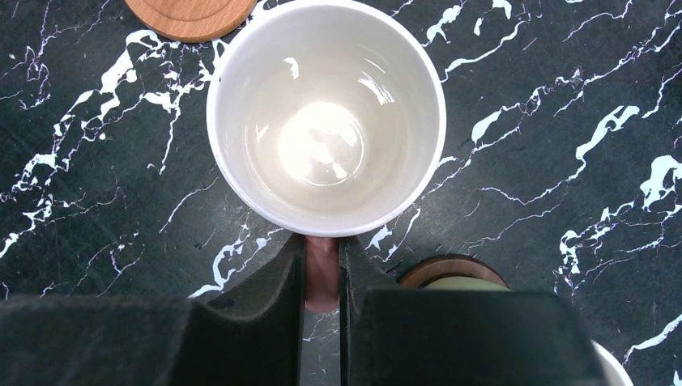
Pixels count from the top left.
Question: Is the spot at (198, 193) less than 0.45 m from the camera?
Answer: yes

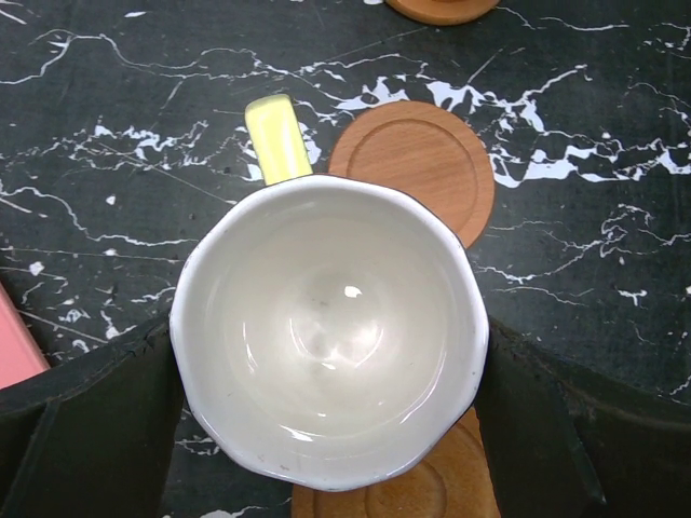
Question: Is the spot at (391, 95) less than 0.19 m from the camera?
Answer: no

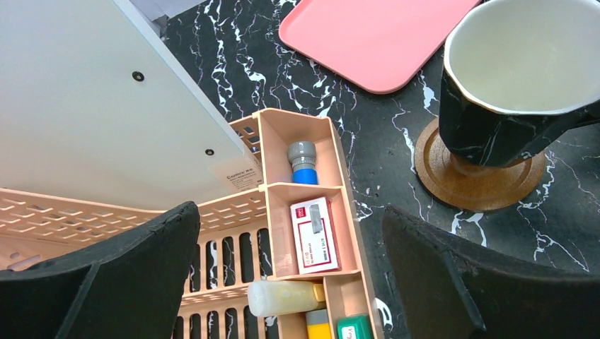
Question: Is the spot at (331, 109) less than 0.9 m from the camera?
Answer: yes

